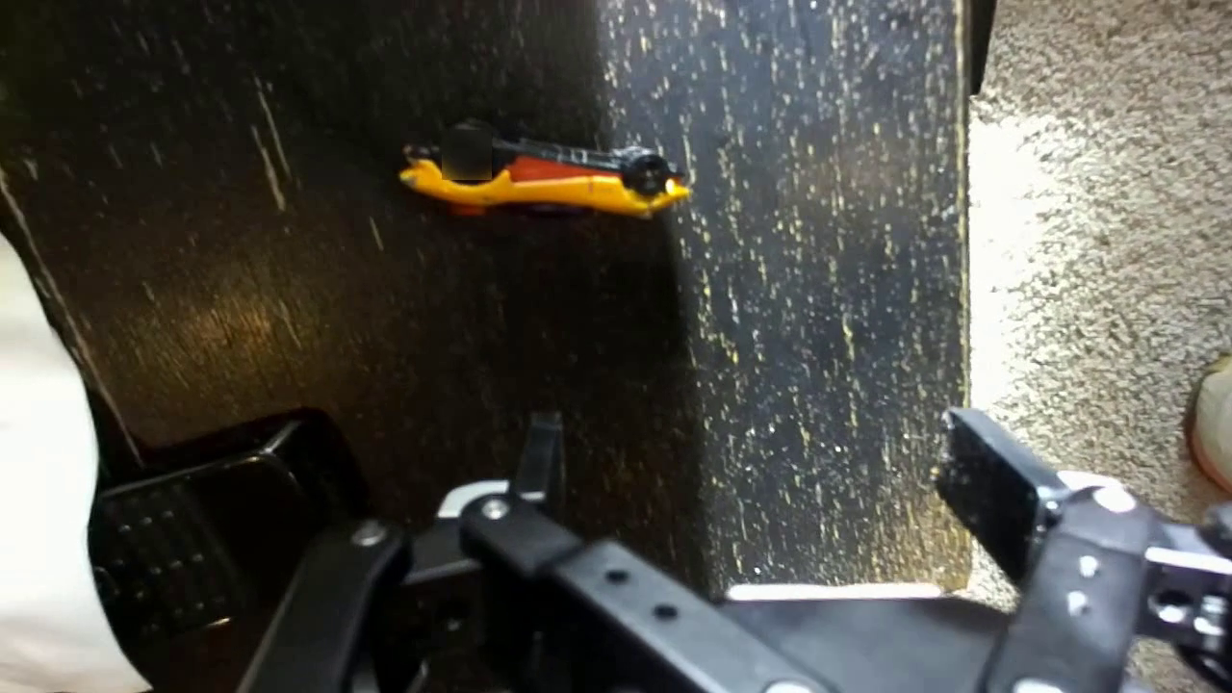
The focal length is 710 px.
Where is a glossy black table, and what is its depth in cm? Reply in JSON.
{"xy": [819, 289], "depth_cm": 22.0}
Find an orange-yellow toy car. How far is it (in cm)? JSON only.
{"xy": [549, 188], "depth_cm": 17.5}
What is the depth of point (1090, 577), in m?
0.089
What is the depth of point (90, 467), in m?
0.210
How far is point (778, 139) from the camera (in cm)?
20.4
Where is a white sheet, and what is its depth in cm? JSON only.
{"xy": [42, 481], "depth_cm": 21.1}
